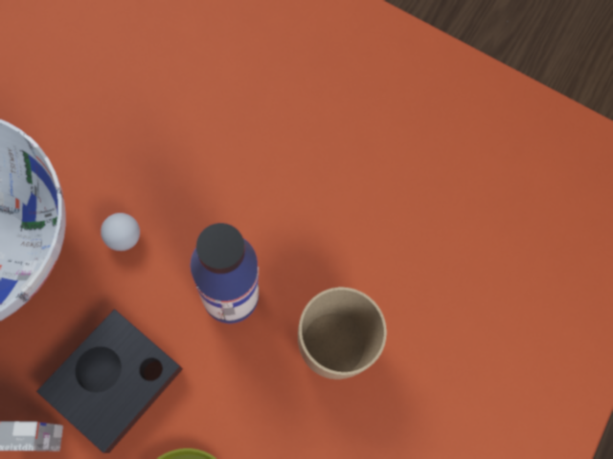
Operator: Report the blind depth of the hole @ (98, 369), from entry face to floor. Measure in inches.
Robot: about 0.5 inches
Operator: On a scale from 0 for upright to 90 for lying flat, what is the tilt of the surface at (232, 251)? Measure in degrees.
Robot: about 90 deg
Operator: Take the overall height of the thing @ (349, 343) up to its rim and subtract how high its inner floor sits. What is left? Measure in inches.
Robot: about 2.5 inches
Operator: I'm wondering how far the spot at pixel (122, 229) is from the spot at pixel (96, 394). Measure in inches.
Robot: about 5.0 inches
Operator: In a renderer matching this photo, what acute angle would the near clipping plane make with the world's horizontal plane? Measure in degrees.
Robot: about 19 deg
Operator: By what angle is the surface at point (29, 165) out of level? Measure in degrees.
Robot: about 63 deg
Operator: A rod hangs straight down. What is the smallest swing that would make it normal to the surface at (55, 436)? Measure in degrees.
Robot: about 90 deg
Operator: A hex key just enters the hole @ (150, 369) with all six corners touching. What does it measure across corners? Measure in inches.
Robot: about 0.7 inches
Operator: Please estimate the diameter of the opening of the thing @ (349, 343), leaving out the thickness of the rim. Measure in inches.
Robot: about 2.3 inches
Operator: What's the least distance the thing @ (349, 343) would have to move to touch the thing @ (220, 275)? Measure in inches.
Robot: about 1.5 inches
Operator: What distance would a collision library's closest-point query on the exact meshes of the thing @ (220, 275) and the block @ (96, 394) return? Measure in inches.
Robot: about 1.8 inches
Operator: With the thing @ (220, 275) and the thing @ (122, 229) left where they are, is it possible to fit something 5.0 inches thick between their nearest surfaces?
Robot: no
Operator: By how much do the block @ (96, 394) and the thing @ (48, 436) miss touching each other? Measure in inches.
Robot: about 0.3 inches
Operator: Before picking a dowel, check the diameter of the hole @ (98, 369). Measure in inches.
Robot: about 1.3 inches
